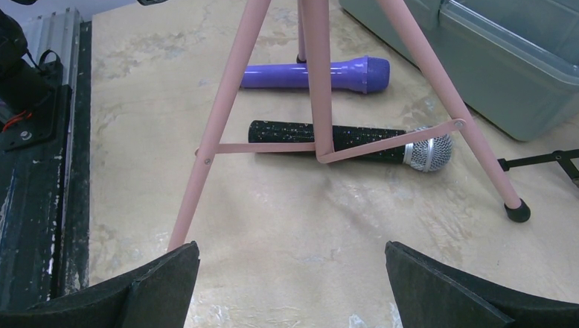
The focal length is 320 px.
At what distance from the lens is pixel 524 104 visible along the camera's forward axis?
0.339m

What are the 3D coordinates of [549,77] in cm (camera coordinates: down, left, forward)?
(-8.1, -24.4, 29.6)

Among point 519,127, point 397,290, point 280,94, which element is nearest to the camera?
point 397,290

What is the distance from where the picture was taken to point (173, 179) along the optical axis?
41.7cm

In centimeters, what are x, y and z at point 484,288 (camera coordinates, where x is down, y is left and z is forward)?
(3.3, -5.1, 8.2)

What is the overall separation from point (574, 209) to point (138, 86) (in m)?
0.614

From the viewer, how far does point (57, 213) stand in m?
0.406

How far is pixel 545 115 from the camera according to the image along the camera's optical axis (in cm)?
32.9

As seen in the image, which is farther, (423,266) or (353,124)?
(353,124)

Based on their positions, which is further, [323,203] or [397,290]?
[323,203]

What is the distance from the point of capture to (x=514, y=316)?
2.38 inches

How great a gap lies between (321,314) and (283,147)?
0.179 meters

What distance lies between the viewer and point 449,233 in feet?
1.077

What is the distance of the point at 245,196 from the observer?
0.388 meters

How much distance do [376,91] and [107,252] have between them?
1.281ft

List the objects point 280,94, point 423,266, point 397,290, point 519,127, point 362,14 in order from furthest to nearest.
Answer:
point 362,14 → point 280,94 → point 519,127 → point 397,290 → point 423,266

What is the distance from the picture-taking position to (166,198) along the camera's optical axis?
401 mm

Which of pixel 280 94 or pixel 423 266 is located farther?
pixel 280 94

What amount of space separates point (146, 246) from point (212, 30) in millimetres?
416

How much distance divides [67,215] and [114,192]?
6.3 centimetres

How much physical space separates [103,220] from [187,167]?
0.118 m

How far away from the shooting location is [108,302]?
0.247 feet

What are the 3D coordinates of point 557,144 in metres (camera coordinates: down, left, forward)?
(-0.023, -0.316, 0.371)
